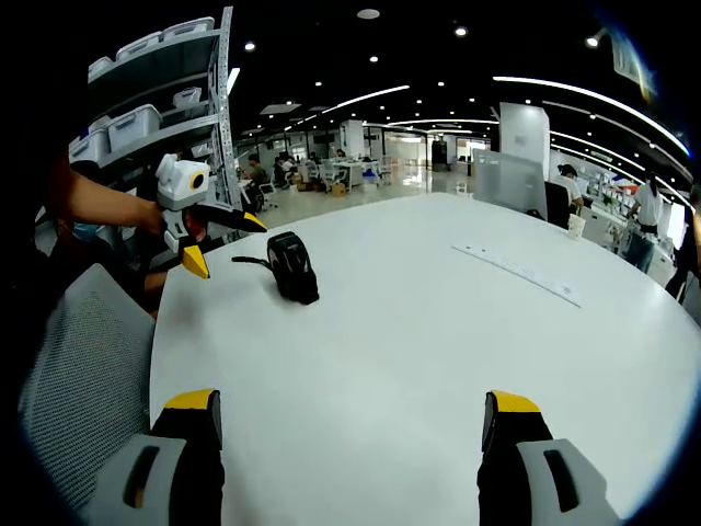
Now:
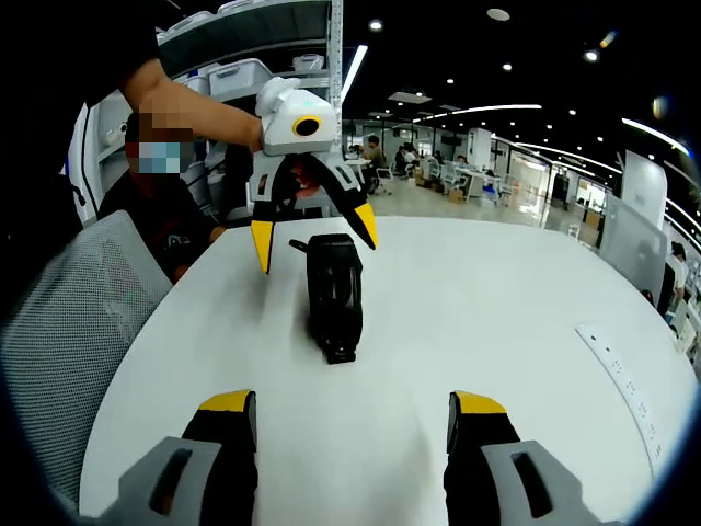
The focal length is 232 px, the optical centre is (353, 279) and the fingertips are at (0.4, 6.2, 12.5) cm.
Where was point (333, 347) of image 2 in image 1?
[305, 294]
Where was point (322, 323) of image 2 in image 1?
[294, 282]
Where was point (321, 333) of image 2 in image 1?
[294, 290]
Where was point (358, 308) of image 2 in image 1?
[311, 267]
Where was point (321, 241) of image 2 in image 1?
[275, 239]
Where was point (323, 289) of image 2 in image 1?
[285, 266]
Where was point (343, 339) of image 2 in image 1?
[308, 287]
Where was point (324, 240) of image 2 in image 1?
[276, 238]
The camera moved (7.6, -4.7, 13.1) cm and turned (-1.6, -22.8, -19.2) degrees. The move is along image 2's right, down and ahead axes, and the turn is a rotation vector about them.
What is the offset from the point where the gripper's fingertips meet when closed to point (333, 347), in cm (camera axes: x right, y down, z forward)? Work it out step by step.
Same point in image 1: (305, 294)
Lens distortion: small
Without the rotation = (305, 294) rotated by (1.6, 22.8, 19.2) degrees = (396, 286)
Parallax in x = 396 − 333 = 63 px
Pixels from centre = 396 − 353 = 43 px
Depth = (focal length × move right − pixels from centre × move ahead) / parallax = (232 × 7.6 − 43 × 13.1) / 63 = (1763.2 − 563.3) / 63 = 1199.9 / 63 = 19.0 cm
Right of the camera ≈ -1.7 cm
Down from the camera ≈ 5.8 cm
Offset = (right, down, depth) − fingertips = (-1.7, 5.8, 19.0) − (0.4, 6.2, 12.5) = (-2.1, -0.4, 6.5) cm
Between the fingers? no
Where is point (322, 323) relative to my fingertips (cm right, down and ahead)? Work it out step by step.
Same point in image 1: (294, 282)
Lens distortion: small
Without the rotation = (294, 282) rotated by (1.6, 22.8, 19.2) degrees = (389, 272)
Parallax in x = 389 − 322 = 67 px
Pixels from centre = 389 − 353 = 36 px
Depth = (focal length × move right − pixels from centre × move ahead) / parallax = (232 × 7.6 − 36 × 13.1) / 67 = (1763.2 − 471.6) / 67 = 1291.6 / 67 = 19.3 cm
Right of the camera = (x − centre x) × depth / focal length = (322 − 353) × 19.3 / 232 = -2.6 cm
Down from the camera = (y − centre y) × depth / focal length = (323 − 279) × 19.3 / 232 = 3.7 cm
Offset = (right, down, depth) − fingertips = (-2.6, 3.7, 19.3) − (0.4, 6.2, 12.5) = (-3.0, -2.5, 6.8) cm
Between the fingers? no
